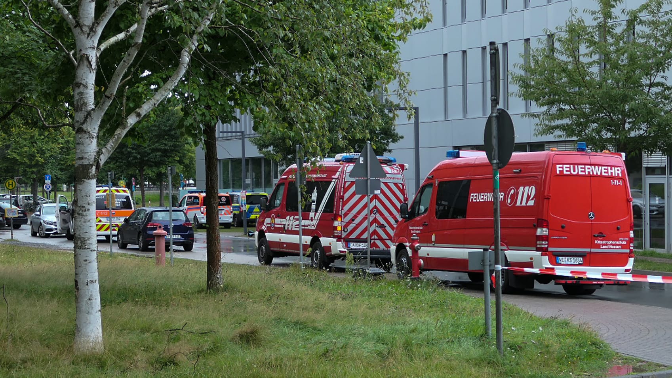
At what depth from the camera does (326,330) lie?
9406 mm

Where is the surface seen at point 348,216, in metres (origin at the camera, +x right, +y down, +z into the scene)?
(0.30, 0.64, 19.05)

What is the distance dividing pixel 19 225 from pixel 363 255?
3680cm

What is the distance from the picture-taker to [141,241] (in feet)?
95.3

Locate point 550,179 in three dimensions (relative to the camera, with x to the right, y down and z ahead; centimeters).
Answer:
(369, -17, 1397)

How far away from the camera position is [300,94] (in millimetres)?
10734

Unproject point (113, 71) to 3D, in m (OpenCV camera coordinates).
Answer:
(-3.49, -1.85, 12.73)

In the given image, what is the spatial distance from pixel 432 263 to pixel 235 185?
42.7 meters

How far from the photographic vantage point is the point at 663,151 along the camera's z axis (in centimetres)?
2191

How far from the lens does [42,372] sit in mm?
7160

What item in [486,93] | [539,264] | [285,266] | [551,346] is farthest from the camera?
[486,93]

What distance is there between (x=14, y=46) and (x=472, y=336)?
339 inches

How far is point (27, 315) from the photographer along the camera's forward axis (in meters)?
9.68

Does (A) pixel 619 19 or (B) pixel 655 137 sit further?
(A) pixel 619 19

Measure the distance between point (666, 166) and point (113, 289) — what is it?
17.7 metres

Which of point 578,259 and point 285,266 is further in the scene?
point 285,266

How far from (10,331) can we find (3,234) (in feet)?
121

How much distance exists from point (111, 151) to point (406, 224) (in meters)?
10.0

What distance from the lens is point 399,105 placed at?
11922 mm

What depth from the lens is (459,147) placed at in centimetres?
3569

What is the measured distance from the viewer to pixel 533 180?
1419cm

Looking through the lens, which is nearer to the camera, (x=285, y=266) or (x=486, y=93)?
(x=285, y=266)

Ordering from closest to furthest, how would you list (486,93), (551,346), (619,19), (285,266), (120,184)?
(551,346)
(285,266)
(619,19)
(486,93)
(120,184)
